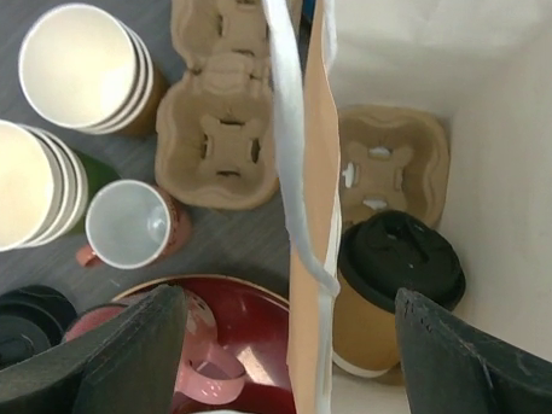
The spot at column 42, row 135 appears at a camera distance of 340 mm.
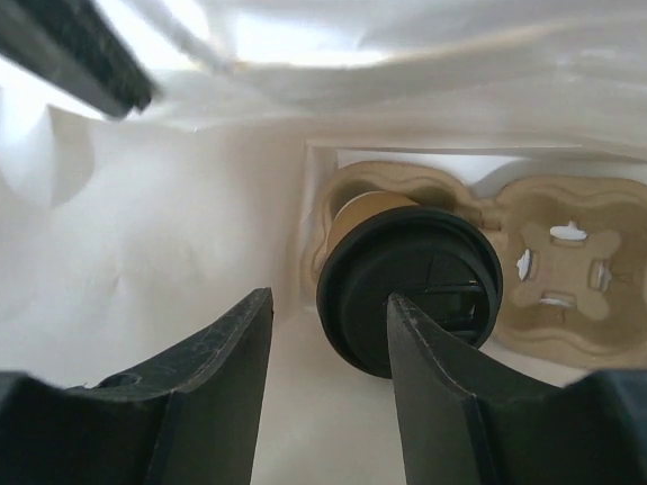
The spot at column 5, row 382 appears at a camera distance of 35 mm.
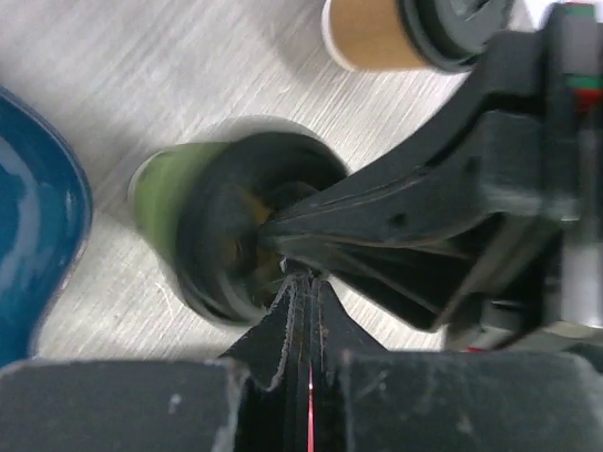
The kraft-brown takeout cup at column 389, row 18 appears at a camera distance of 245 mm.
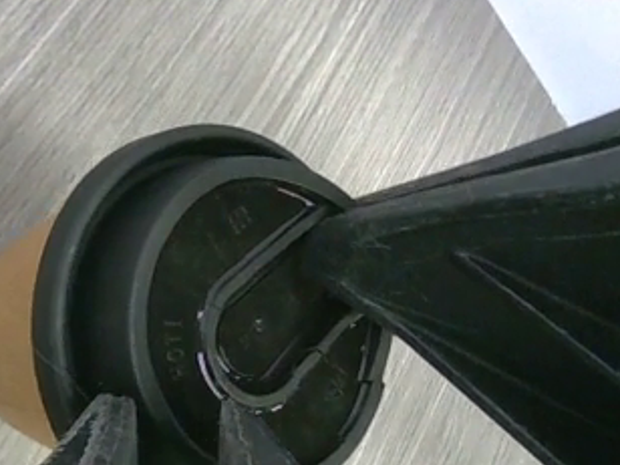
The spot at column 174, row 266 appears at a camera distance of 149 mm.
